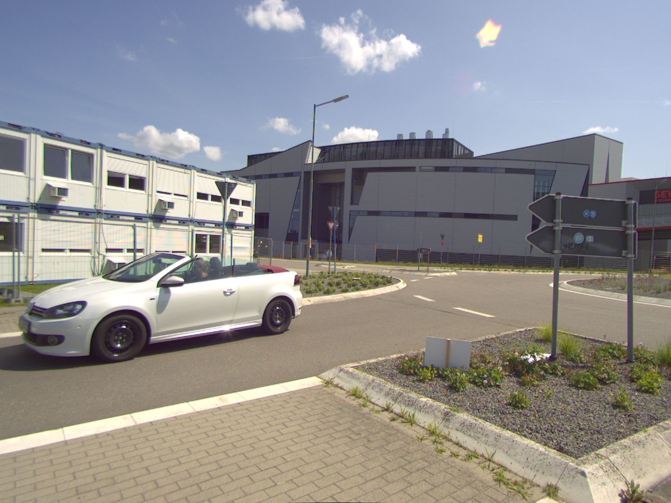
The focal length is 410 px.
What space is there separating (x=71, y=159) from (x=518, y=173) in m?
52.7

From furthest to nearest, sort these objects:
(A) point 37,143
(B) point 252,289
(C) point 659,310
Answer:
(A) point 37,143 > (C) point 659,310 > (B) point 252,289

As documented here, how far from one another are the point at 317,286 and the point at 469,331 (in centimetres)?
290

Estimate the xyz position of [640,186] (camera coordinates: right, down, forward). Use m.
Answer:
(46.45, -9.51, 62.44)

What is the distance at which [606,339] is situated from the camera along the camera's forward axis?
623 centimetres

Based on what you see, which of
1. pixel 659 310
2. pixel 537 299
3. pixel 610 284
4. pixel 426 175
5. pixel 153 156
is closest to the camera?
pixel 659 310

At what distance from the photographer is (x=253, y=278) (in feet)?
22.5

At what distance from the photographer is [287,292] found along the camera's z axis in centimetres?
735

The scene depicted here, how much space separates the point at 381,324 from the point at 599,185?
73.0 m

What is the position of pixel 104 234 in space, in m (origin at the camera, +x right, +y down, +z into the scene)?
(-9.98, -0.70, 18.01)

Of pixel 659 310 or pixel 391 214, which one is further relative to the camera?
pixel 391 214

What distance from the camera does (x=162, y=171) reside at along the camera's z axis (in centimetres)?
2029

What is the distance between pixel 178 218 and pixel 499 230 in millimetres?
46280

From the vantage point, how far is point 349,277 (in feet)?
62.0

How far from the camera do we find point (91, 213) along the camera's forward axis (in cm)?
1742

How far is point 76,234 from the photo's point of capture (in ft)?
55.7

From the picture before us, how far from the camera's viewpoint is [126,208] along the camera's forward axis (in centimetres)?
1872

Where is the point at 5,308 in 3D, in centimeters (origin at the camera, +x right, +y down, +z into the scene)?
(-649, 107, 819)

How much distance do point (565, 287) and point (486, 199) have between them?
41752mm

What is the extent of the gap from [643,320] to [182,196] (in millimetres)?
19695

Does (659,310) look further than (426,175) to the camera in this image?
No

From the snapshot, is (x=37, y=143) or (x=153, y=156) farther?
(x=153, y=156)

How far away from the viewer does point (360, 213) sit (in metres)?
60.8
